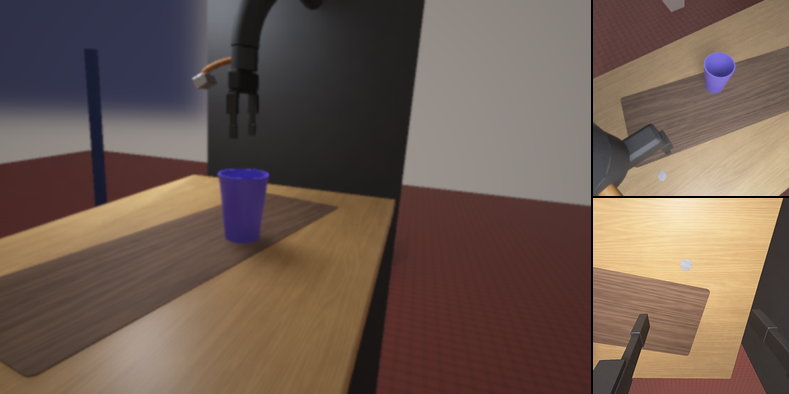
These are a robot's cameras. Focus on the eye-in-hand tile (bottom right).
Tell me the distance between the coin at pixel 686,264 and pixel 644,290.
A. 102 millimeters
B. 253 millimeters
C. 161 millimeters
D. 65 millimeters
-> A. 102 millimeters
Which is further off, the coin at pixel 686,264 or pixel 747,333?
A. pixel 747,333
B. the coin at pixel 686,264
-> A. pixel 747,333
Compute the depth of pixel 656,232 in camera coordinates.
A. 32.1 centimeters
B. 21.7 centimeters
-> B. 21.7 centimeters
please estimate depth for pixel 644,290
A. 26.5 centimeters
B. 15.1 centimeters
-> A. 26.5 centimeters
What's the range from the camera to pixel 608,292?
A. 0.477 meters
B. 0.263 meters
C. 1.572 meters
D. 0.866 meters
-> B. 0.263 meters
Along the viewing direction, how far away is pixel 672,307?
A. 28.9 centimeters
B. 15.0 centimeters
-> A. 28.9 centimeters
